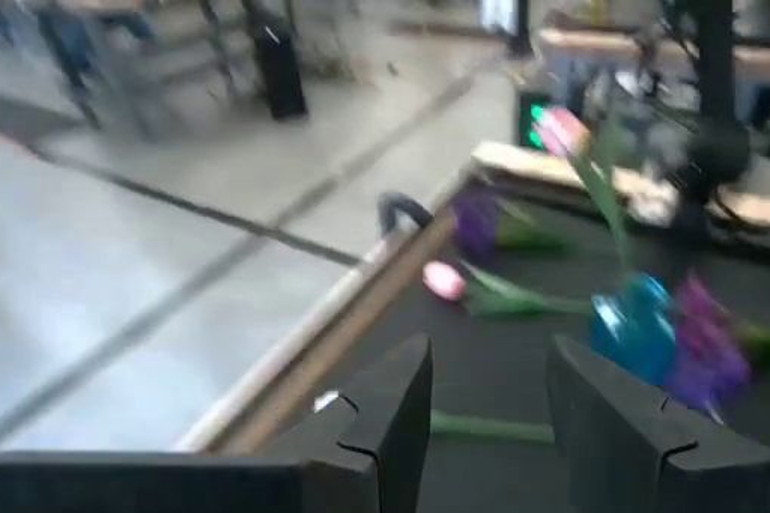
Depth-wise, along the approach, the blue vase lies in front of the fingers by 33.9cm.
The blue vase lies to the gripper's right.
